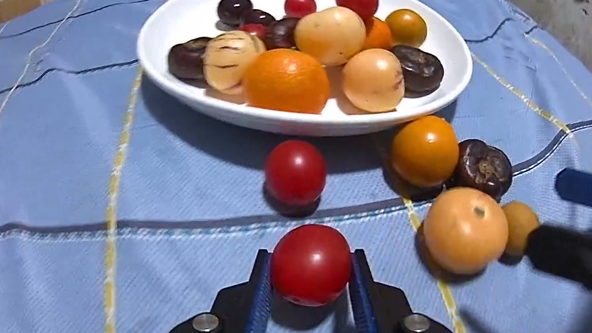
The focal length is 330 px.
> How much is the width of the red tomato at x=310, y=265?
I'd say 2.8 cm.
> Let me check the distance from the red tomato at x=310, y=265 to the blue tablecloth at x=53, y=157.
~18.9 cm
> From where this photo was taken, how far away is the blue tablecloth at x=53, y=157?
Somewhere near 17.5 cm.
